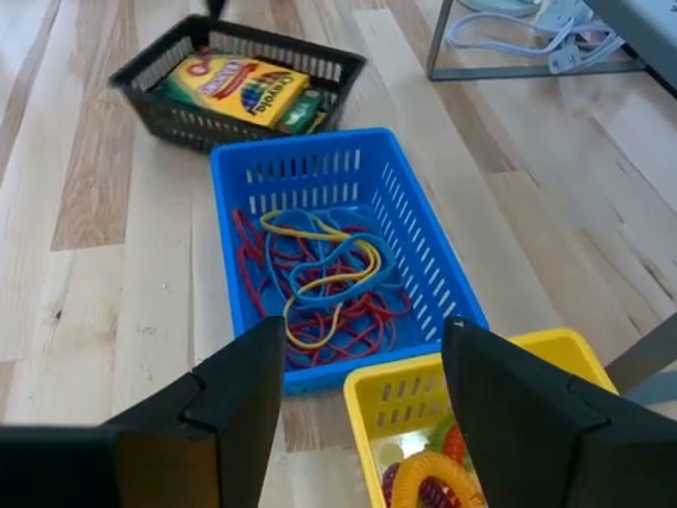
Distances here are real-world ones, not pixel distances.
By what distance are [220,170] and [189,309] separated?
85 mm

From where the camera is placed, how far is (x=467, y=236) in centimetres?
32.1

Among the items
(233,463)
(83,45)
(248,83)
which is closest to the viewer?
(233,463)

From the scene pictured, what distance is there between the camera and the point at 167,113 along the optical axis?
0.319 meters

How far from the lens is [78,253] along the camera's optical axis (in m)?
0.286

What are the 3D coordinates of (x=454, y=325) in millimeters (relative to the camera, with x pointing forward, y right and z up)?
(99, 25, -15)

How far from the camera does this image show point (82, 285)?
0.272 metres

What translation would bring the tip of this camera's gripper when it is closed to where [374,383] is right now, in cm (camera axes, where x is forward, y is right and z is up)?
(9.0, 0.9, -3.7)

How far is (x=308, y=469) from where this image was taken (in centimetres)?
22.2

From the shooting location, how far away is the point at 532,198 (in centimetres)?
34.8

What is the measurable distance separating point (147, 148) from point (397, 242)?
208mm

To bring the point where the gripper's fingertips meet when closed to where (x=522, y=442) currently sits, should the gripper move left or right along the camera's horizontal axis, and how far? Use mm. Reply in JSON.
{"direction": "right", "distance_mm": 23}

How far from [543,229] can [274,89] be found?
0.224 m

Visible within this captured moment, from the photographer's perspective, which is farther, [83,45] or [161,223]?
[83,45]

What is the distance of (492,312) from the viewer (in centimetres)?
28.5

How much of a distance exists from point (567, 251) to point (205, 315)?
244mm

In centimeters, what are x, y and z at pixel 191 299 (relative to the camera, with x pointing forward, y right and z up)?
(27.3, -8.9, -2.8)

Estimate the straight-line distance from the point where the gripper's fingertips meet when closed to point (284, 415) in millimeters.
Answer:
147

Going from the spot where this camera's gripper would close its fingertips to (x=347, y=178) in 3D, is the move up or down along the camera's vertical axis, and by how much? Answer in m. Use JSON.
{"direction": "up", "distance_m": 0.069}

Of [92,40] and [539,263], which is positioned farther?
[92,40]

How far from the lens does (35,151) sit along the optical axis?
339 millimetres

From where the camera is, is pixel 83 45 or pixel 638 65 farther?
pixel 638 65

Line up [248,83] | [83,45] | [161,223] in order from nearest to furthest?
[161,223] → [248,83] → [83,45]

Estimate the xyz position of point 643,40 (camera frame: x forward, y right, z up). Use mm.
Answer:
(199, 130, 91)

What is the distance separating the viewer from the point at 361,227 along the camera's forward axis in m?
0.308

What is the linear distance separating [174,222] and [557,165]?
0.299 meters

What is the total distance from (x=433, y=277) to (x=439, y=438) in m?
0.081
